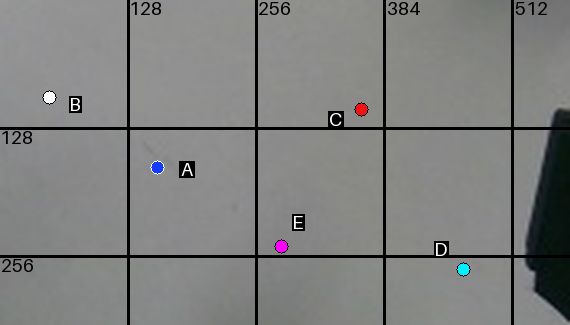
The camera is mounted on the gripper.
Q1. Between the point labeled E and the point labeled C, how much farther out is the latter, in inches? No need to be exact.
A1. 2 inches

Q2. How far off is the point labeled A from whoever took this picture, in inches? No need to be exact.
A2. 8 inches

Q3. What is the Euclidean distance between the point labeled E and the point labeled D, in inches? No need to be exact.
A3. 2 inches

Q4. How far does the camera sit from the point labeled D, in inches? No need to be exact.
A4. 8 inches

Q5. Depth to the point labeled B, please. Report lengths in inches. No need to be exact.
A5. 8 inches

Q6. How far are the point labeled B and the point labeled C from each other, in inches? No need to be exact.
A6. 4 inches

